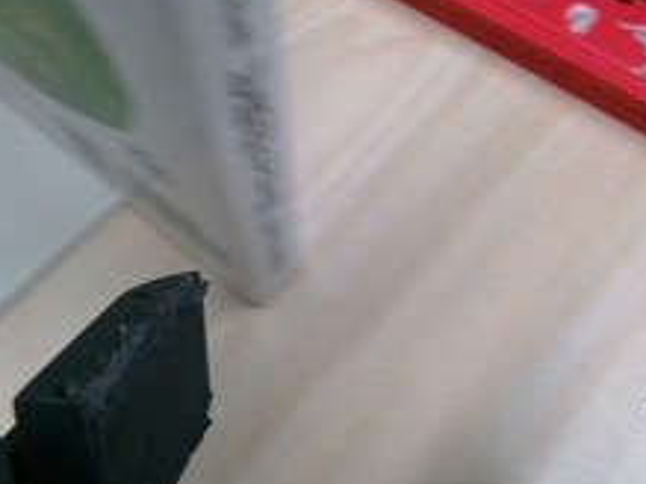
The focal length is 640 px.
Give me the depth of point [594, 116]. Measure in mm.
182 millimetres
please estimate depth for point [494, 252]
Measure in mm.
161 millimetres
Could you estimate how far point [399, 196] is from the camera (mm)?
169 millimetres
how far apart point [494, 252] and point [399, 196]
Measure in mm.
29 millimetres
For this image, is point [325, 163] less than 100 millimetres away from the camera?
No
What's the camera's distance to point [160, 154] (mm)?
123 millimetres
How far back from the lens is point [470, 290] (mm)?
156 millimetres
